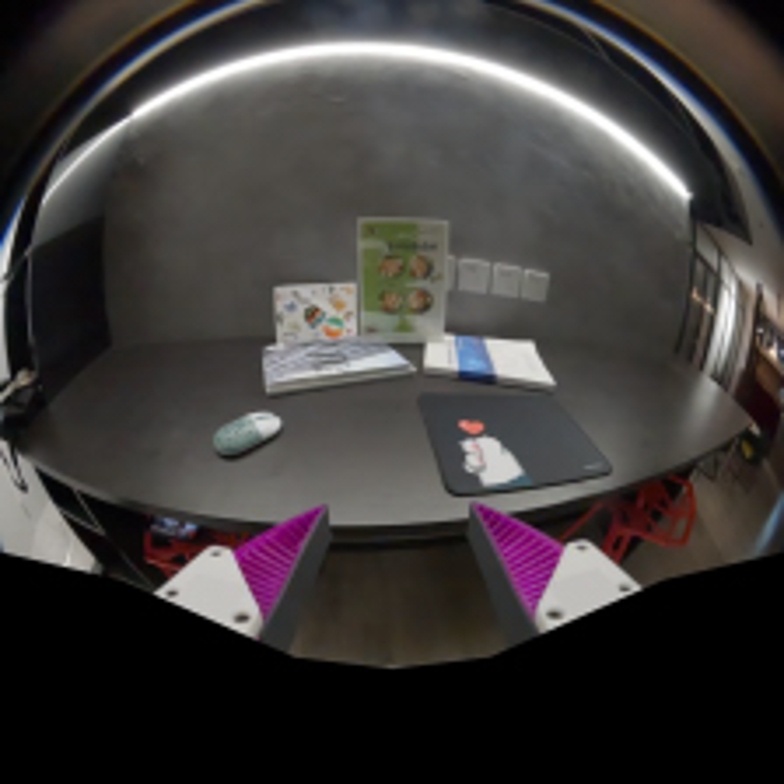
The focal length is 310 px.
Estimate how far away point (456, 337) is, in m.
0.790
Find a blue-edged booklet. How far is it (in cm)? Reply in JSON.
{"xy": [488, 358], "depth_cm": 68.3}
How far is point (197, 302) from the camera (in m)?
0.718
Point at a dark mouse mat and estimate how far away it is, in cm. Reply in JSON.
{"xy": [526, 435], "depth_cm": 46.4}
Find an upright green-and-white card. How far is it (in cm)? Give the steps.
Pixel: (404, 278)
Endpoints: (358, 280), (446, 280)
Apparent span = 446 - 358 = 88 px
Real span ~ 21.1 cm
Distance from the camera = focal length * real span / apparent span = 310 * 21.1 / 88 = 74.3 cm
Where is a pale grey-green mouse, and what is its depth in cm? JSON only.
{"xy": [246, 435], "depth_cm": 38.6}
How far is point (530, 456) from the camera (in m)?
0.414
